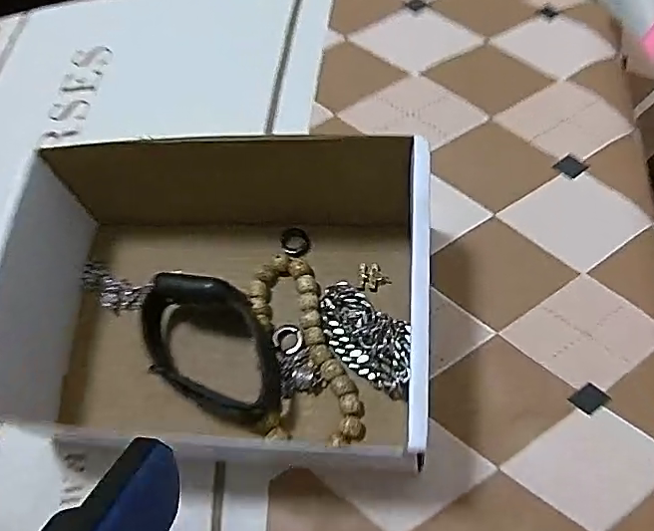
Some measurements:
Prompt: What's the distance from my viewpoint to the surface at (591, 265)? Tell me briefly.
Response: Roughly 0.271 m from the viewpoint.

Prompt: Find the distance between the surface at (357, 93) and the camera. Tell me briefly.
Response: Around 0.333 m.

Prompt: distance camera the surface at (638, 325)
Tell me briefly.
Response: 0.255 m from the camera.

